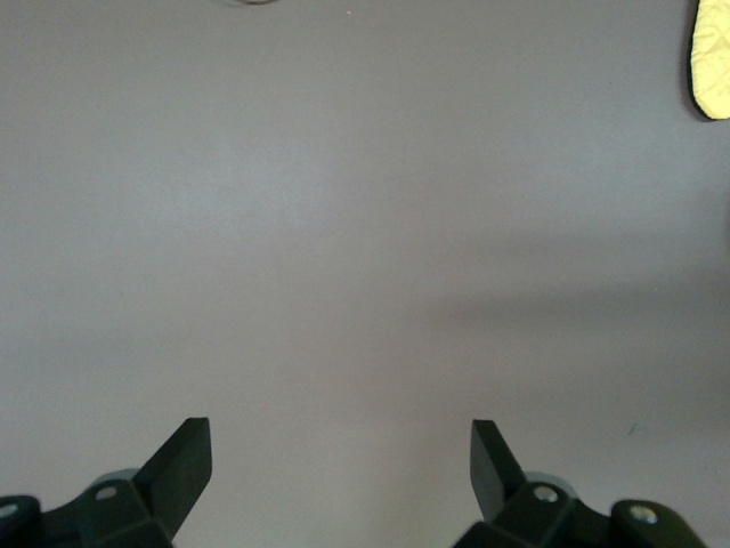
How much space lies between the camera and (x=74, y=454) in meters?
0.666

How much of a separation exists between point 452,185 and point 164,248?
40.1 centimetres

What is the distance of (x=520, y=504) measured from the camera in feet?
0.340

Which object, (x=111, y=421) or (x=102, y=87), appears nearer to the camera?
(x=102, y=87)

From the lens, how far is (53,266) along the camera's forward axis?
0.622 meters

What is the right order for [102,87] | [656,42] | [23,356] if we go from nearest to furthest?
[656,42] < [102,87] < [23,356]

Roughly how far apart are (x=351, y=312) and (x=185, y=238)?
9.89 inches

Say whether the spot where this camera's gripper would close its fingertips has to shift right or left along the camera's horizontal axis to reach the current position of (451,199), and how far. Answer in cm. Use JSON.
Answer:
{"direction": "right", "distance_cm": 11.9}

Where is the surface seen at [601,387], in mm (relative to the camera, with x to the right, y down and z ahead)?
(325, 152, 613)

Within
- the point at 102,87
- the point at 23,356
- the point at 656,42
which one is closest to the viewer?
the point at 656,42

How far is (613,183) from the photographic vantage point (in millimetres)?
571

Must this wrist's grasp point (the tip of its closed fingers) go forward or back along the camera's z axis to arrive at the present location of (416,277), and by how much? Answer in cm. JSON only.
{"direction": "forward", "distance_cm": 43.6}

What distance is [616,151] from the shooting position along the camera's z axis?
0.564 meters

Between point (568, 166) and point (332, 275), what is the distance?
341 mm

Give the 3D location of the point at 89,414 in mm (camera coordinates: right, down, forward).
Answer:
(-417, 203, 655)

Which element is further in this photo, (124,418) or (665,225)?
(124,418)

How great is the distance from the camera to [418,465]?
64.3cm

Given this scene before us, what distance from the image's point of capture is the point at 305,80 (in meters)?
0.568

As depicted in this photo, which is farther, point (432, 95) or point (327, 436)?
point (327, 436)

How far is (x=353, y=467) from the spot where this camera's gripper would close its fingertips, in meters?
0.529

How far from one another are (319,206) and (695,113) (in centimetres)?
49.2

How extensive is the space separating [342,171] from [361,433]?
369mm

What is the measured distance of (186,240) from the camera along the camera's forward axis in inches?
23.91

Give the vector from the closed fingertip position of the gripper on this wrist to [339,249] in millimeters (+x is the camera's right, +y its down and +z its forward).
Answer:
(-29, -102, 434)

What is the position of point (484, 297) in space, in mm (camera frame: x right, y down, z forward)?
(157, 25, 600)

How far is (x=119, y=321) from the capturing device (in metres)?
0.630

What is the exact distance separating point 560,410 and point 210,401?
502mm
